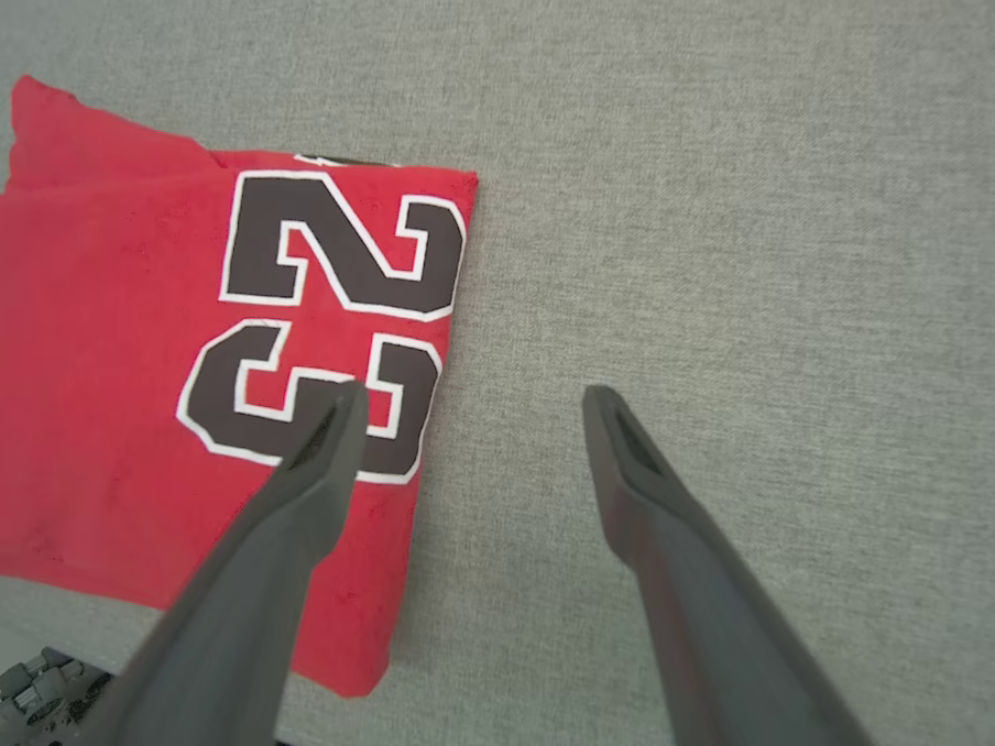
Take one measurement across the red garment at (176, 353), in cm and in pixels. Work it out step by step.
Actual size ~ 16.3 cm
Edges: (124, 598), (220, 152)
Apparent size = sqrt((220 - 124)**2 + (598 - 152)**2) = 456 px
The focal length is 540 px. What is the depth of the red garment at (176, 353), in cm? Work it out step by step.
Depth = focal length * actual size / apparent size = 540 * 16.3 / 456 = 19.3 cm
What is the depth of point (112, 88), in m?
0.24
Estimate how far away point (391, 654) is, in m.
0.18
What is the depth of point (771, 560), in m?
0.15
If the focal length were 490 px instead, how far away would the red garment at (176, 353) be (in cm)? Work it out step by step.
Depth = focal length * actual size / apparent size = 490 * 16.3 / 456 = 17.5 cm
